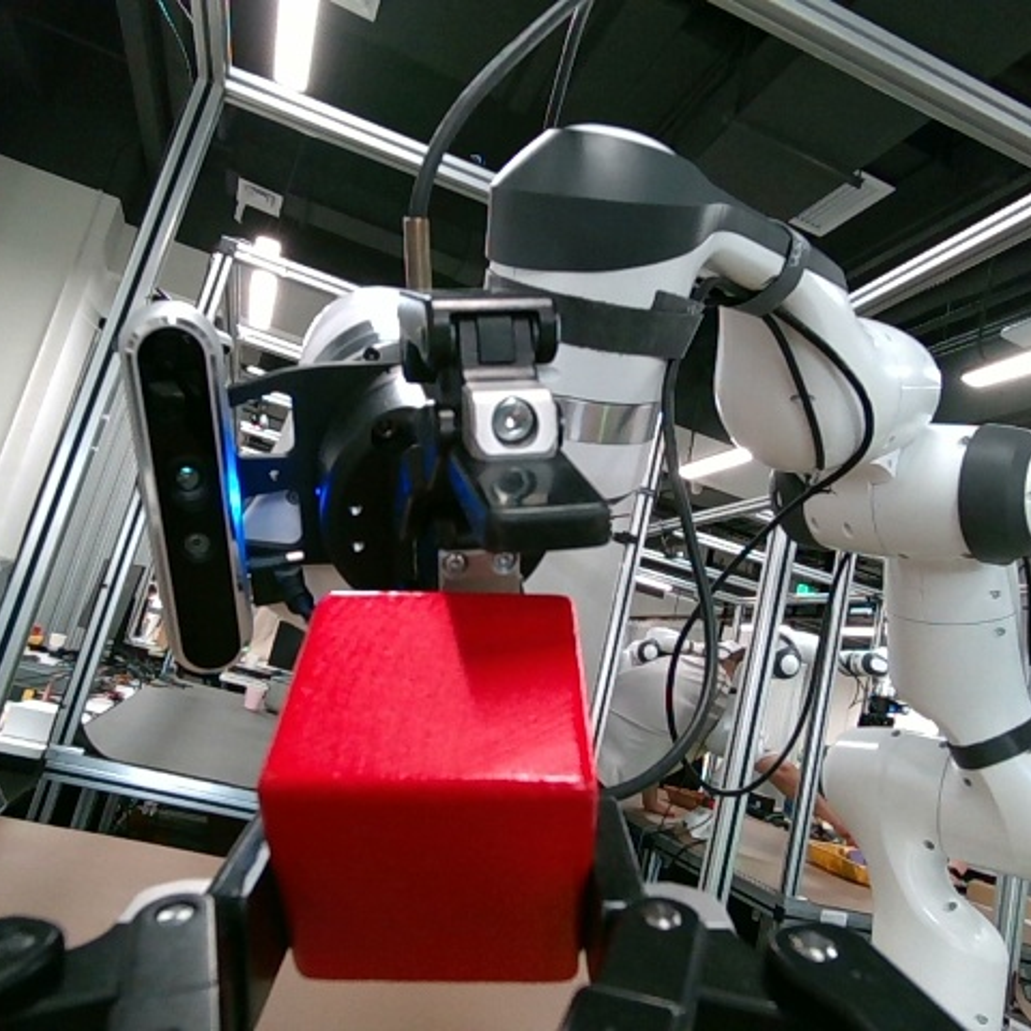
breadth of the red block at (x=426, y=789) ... 4.7 centimeters
